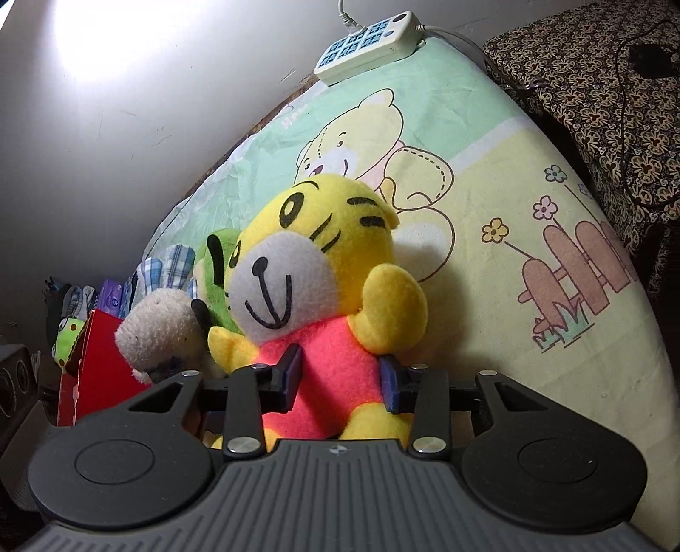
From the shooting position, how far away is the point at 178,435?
0.054 m

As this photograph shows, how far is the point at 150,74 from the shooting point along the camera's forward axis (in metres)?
0.432

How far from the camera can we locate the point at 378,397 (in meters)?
0.130

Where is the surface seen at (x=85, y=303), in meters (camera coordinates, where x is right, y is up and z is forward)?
(-0.825, -0.091, 0.781)

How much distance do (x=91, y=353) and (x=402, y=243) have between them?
13.88 inches

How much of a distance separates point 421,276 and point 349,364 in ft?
0.309

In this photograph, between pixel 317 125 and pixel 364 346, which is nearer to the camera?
pixel 364 346

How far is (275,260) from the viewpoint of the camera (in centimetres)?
16.2

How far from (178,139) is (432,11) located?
0.567 m

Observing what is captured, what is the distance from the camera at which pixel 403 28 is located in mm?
306

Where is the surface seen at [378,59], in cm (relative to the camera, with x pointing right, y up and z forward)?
(5.1, 28.6, 34.5)

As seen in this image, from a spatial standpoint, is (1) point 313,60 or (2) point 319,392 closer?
(2) point 319,392

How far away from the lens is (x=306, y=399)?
14.0 centimetres

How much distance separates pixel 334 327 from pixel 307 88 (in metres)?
0.494

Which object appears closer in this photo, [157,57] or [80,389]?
[80,389]

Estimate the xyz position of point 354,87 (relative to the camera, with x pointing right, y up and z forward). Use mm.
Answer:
(19, 249, 366)

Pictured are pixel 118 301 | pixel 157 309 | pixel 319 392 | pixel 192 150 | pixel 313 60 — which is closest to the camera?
pixel 319 392

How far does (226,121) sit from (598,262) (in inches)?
25.33

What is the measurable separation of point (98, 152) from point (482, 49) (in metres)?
0.858

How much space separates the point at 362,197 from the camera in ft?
0.535

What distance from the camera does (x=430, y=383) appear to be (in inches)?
3.42

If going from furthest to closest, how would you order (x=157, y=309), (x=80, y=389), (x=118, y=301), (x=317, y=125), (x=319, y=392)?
1. (x=118, y=301)
2. (x=317, y=125)
3. (x=80, y=389)
4. (x=157, y=309)
5. (x=319, y=392)

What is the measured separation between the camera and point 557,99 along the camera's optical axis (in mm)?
312
